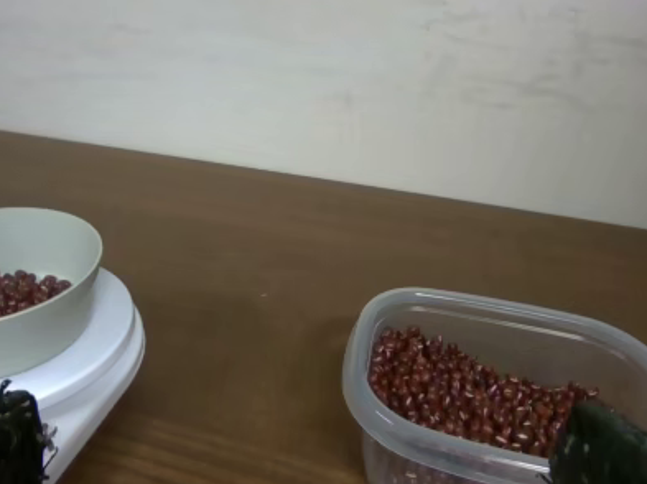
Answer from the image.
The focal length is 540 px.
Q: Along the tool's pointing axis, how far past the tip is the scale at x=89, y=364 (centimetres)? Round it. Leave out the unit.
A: 16
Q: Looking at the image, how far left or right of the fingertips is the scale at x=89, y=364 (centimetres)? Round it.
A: left: 12
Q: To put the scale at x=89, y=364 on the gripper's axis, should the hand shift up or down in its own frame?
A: down
